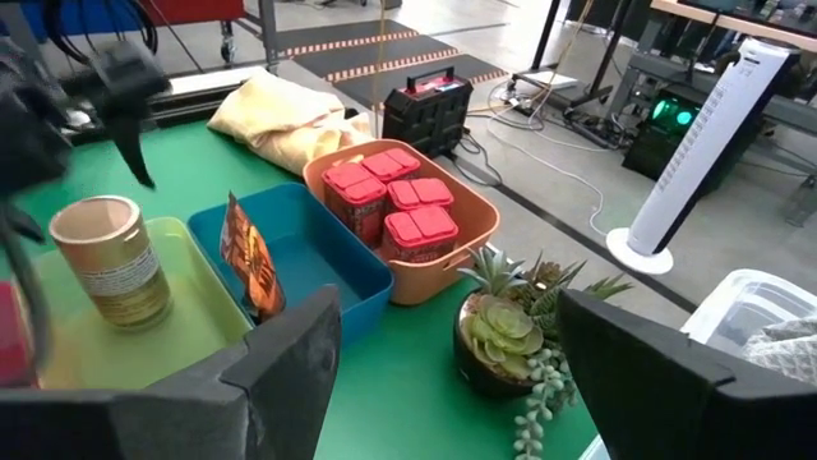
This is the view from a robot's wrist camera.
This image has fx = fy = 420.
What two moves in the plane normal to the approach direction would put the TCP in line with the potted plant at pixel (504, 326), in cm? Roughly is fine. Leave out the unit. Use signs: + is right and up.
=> 6, -13
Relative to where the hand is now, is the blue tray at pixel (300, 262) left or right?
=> left
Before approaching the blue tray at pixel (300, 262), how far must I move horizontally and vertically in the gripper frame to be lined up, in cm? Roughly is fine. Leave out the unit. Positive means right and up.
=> -13, -14
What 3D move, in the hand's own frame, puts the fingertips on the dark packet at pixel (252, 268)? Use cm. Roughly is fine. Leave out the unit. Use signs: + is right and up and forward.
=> -14, -9, 22
